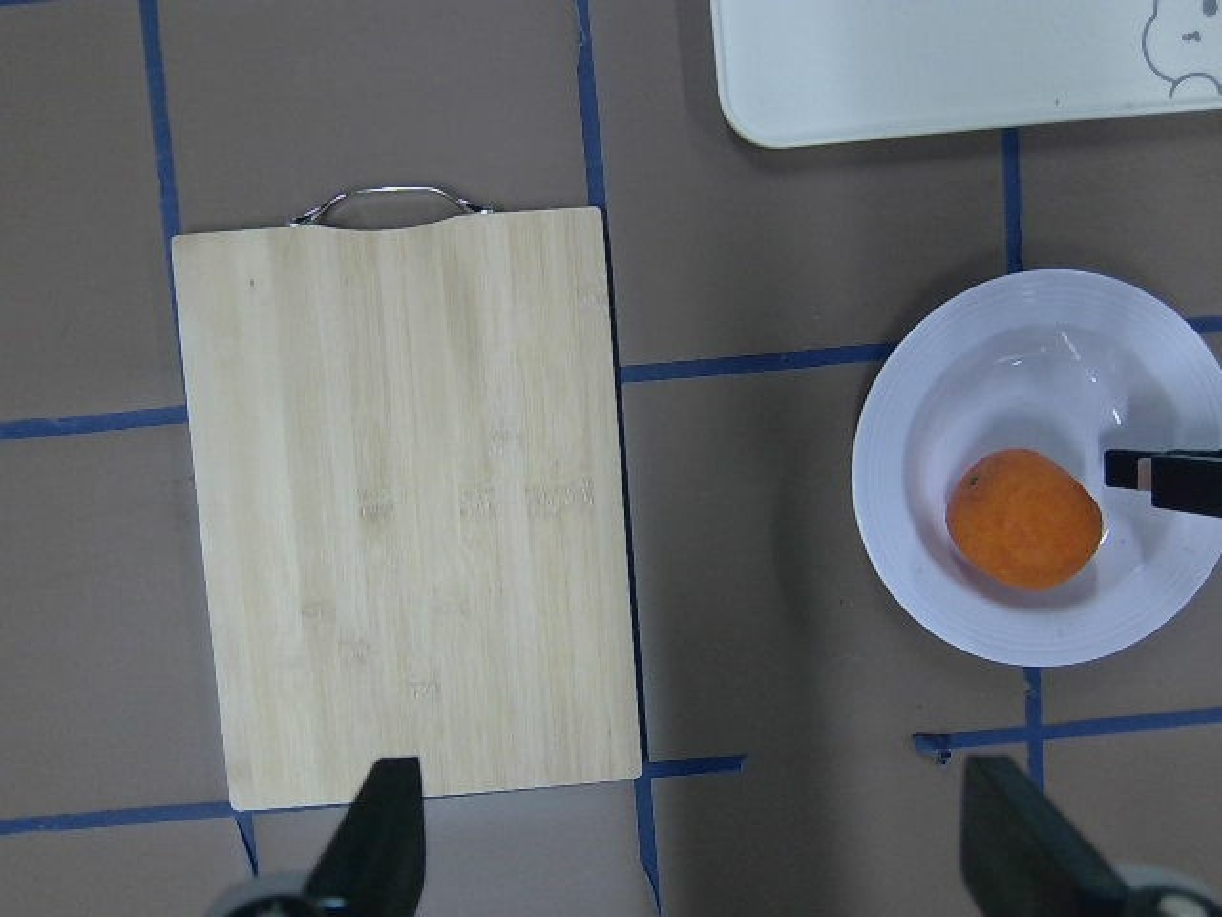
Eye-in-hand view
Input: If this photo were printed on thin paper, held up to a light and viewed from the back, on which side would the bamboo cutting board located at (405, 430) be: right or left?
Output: right
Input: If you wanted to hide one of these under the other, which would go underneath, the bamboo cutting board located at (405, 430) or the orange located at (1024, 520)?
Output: the orange
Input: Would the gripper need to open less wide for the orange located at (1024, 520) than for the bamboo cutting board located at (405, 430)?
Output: yes
